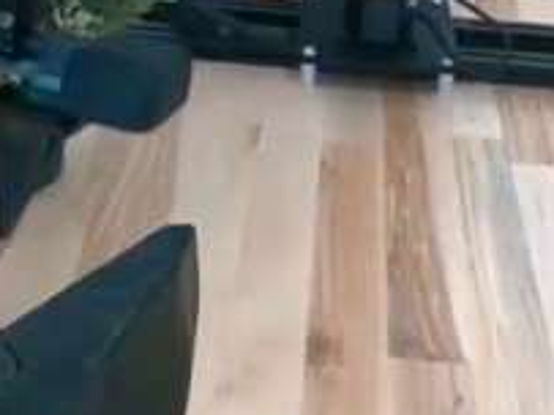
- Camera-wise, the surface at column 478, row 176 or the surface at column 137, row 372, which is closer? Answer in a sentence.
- The nearer one is the surface at column 137, row 372.
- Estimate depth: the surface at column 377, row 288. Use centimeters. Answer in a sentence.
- Its depth is about 53.0 cm.
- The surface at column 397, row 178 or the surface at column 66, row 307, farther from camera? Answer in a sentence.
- The more distant is the surface at column 397, row 178.
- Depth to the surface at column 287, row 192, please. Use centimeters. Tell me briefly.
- Approximately 60.0 cm.
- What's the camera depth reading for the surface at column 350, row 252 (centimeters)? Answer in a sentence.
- It's 55.4 cm away.
